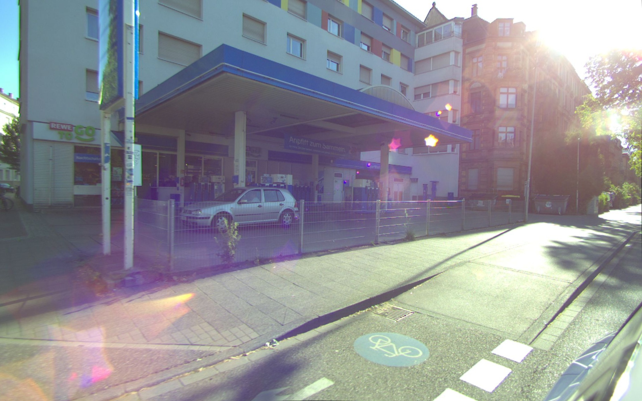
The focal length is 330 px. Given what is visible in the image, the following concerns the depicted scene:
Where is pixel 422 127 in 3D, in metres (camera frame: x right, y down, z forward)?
(5.14, -3.22, 16.10)

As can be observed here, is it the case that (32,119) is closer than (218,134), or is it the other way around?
(32,119)

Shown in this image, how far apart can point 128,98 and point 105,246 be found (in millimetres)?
3753

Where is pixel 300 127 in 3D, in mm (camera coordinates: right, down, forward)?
(-911, -3751, 18796)

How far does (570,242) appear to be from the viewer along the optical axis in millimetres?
9805

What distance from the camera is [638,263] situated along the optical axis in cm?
770

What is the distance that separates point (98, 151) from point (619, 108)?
42.3m

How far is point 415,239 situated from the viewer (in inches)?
352

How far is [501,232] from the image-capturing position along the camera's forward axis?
11.3m

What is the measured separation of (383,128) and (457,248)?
33.4ft

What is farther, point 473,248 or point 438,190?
point 438,190

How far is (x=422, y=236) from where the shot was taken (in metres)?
9.43

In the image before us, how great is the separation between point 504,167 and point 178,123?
27.9 meters

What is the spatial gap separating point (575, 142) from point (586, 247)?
22657mm

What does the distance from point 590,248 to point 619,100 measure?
3172cm

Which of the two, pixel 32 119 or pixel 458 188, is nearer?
pixel 32 119

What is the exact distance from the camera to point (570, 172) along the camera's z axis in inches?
1025

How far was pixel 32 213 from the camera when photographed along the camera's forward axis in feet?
46.6

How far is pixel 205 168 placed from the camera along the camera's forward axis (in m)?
24.4

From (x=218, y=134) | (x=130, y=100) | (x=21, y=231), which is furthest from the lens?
(x=218, y=134)

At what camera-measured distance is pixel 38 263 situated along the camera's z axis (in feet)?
17.8

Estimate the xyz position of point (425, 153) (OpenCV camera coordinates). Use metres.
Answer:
(11.37, -4.39, 34.68)

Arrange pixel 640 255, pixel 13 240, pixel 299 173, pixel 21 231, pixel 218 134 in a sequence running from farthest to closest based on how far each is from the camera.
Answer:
1. pixel 299 173
2. pixel 218 134
3. pixel 21 231
4. pixel 640 255
5. pixel 13 240
